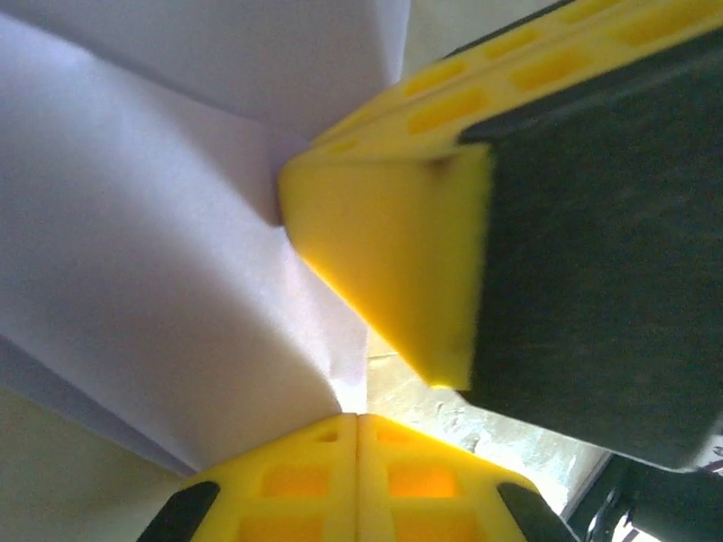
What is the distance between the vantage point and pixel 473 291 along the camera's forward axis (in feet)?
0.162

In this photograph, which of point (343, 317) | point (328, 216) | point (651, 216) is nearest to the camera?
point (651, 216)

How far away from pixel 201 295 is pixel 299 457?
0.031m

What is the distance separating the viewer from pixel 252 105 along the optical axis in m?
0.068

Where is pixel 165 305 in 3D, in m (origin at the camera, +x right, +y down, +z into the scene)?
(-0.028, 0.005, 0.066)

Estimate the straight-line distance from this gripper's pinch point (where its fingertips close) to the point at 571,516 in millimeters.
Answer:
254

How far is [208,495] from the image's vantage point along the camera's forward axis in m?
0.062

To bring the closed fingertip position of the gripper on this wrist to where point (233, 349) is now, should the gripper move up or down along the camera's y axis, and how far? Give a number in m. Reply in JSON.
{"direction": "up", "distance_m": 0.022}

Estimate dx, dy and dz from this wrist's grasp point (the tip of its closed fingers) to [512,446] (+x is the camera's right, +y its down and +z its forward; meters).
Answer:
(0.062, 0.034, 0.082)

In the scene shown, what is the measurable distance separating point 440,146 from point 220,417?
0.194 feet

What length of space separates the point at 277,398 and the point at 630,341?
0.198 ft

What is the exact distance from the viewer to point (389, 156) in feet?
0.160

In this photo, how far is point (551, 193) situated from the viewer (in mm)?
41

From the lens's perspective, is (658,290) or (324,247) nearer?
(658,290)

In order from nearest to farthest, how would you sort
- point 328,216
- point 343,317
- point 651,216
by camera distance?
point 651,216 → point 328,216 → point 343,317

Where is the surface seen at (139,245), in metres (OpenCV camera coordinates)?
(-0.030, -0.004, 0.061)

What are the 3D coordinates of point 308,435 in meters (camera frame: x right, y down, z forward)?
(-0.008, 0.029, 0.080)

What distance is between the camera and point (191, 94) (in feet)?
0.201

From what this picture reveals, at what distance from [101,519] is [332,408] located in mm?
46

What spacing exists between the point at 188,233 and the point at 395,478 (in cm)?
5.1

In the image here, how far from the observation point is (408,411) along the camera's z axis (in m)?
0.118

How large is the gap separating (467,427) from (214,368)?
0.098 metres

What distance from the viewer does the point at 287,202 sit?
72mm

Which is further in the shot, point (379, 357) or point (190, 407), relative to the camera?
point (379, 357)

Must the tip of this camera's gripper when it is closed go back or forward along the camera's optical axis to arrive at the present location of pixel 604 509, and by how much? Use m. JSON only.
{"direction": "forward", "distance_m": 0.202}

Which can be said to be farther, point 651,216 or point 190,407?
point 190,407

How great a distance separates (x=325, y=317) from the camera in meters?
0.089
